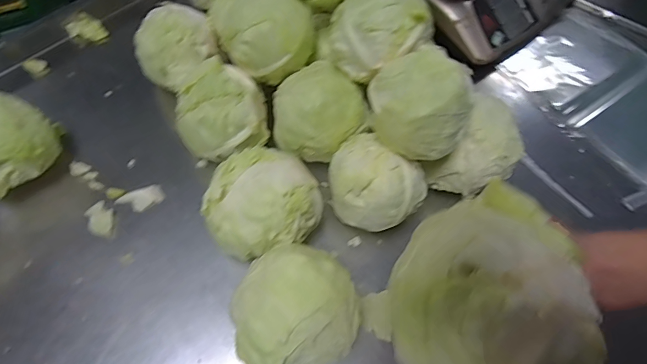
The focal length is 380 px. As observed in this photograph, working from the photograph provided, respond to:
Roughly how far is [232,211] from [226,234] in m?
0.026

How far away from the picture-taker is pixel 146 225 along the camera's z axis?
48.8cm

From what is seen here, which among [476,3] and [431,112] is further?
[476,3]

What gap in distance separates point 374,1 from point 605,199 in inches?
17.45

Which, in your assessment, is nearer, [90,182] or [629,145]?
[90,182]

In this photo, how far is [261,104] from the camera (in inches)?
20.28

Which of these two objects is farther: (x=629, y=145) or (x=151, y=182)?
(x=629, y=145)

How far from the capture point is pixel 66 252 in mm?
467

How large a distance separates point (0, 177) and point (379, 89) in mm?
460

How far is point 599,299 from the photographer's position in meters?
0.272

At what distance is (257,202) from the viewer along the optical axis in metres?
0.397

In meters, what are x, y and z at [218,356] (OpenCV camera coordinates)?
(-0.117, 0.195, 0.417)

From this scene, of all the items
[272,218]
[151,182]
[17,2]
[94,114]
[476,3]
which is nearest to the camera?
[272,218]

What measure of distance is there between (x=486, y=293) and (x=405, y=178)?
10.68 inches

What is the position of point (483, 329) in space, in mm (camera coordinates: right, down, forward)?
(69, 64, 164)

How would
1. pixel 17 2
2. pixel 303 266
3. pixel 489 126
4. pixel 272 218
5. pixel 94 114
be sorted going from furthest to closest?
pixel 17 2, pixel 94 114, pixel 489 126, pixel 272 218, pixel 303 266

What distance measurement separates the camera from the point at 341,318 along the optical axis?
0.347 m

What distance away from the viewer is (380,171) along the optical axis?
0.424 meters

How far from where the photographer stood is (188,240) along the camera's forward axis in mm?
485

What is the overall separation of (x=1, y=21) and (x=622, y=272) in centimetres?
200.7

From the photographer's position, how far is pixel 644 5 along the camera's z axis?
0.914 metres

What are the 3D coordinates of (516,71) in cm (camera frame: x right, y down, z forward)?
(39.1, -22.5, 77.4)
